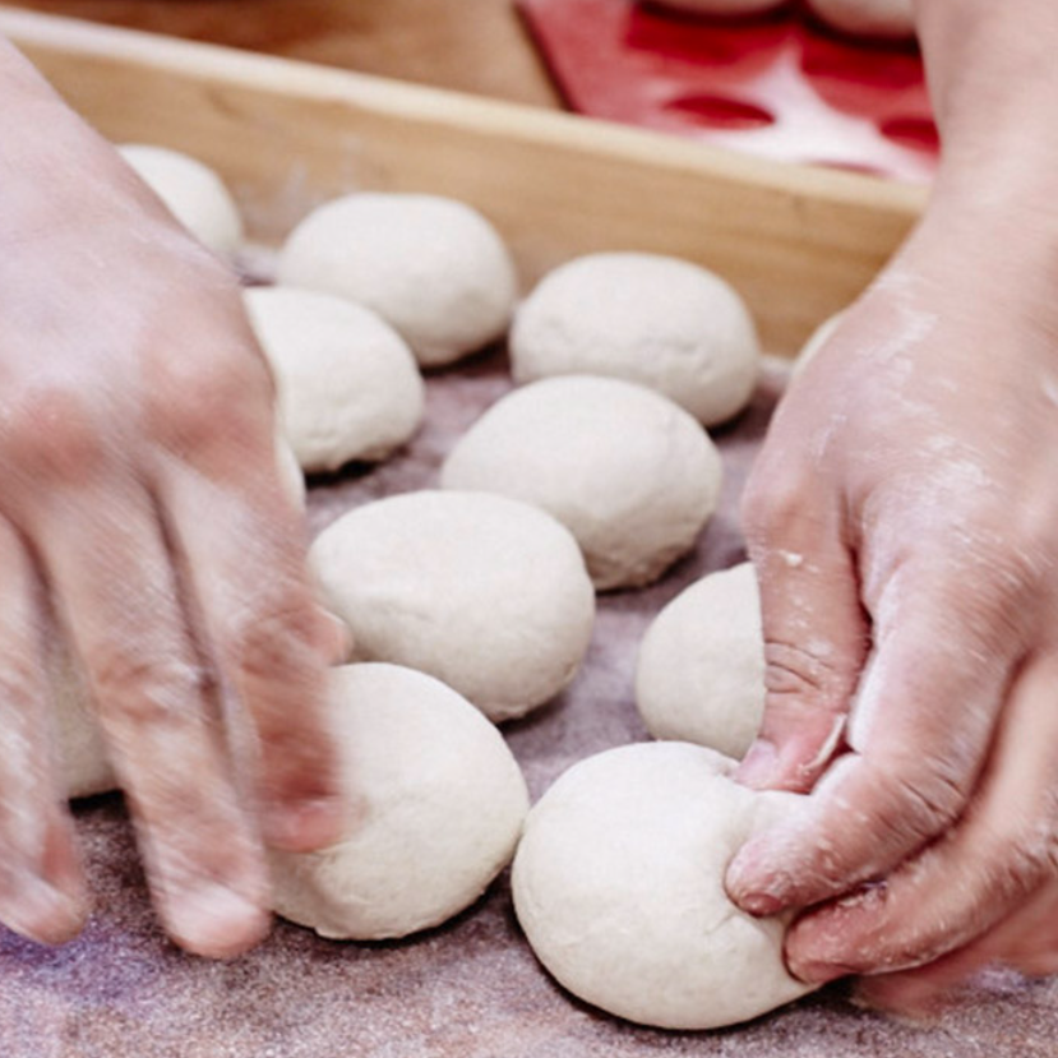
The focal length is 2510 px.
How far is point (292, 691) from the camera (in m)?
0.457
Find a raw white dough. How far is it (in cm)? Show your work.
Location: (652, 888)
Edges: (588, 758), (719, 1025)
Apparent size = √((719 - 588)² + (1025 - 758)²) = 297 px
Physical size ≈ 6.0 cm
Distance = focal length · physical size / apparent size = 2510 · 6.0 / 297 = 50.7 cm
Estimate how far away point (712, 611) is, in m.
0.581
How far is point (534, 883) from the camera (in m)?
0.520
